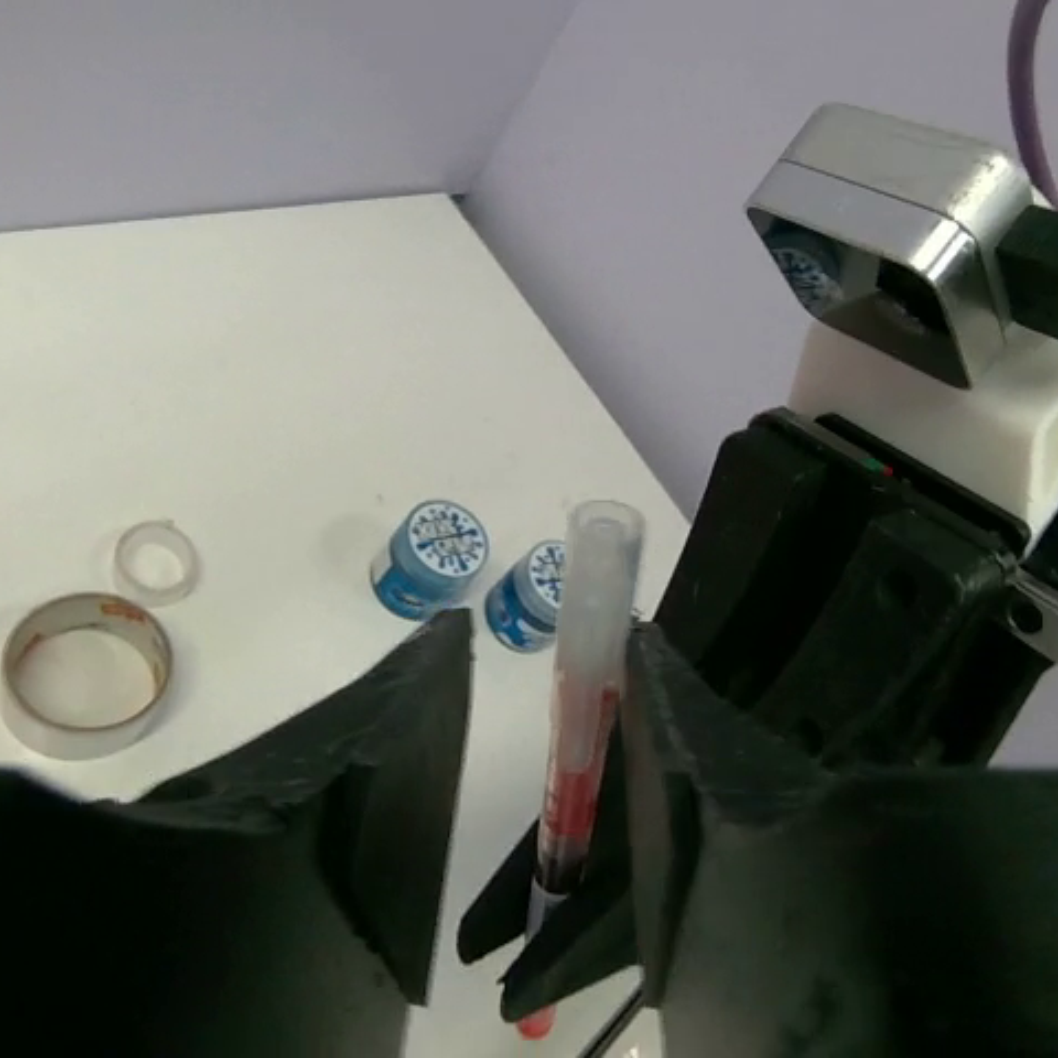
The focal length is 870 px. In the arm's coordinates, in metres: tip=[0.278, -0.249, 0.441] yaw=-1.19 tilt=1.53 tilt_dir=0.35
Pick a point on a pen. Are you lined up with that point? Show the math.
Pen: at (563, 843)
Spot straight below the gripper: (136, 987)
Error right in the picture ≈ 0.023 m
Error up in the picture ≈ -0.024 m (measured in the arm's xy plane; from this camera angle, the point appears above the landing spot)
Picture right, in the arm's axes = (cos(yaw), sin(yaw)) = (cos(-1.19), sin(-1.19)) = (0.372, -0.928)
Picture up, in the arm's axes = (-sin(yaw), cos(yaw)) = (0.928, 0.372)
Move = error right × picture right + error up × picture up = 0.023 × (0.372, -0.928) + (-0.024) × (0.928, 0.372) = (-0.014, -0.030) m
New position = tip + move = (0.278, -0.249) + (-0.014, -0.030) = (0.264, -0.279) m
Length of the move = √((-0.014)² + (-0.030)²) = 0.033 m
Lined up (within 0.02 m)? 0.033 ≥ 0.02, so no
